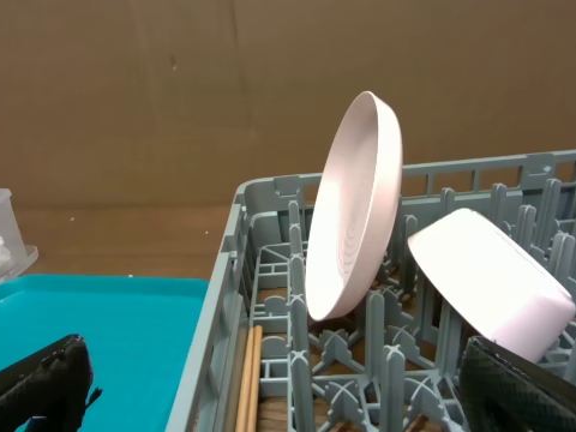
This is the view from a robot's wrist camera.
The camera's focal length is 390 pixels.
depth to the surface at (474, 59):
52.4 cm
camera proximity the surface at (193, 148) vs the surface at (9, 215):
the surface at (9, 215)
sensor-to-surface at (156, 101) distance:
59.7 cm
